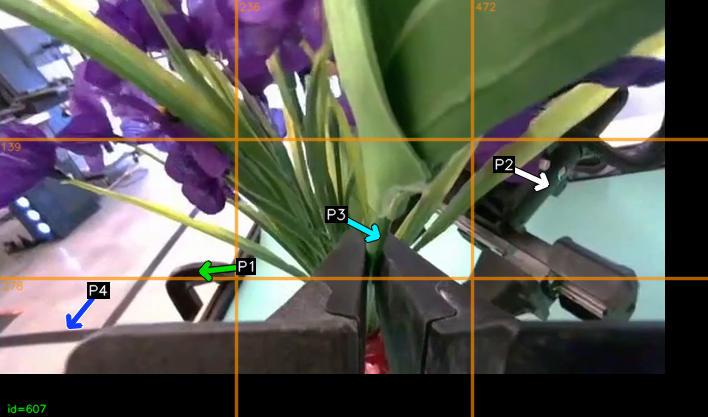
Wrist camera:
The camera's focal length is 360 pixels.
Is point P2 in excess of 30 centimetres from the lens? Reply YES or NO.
NO
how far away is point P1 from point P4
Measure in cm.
I get 196.4 centimetres.
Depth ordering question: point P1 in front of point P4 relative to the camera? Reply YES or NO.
YES
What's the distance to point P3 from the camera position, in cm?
9.5 centimetres or so.
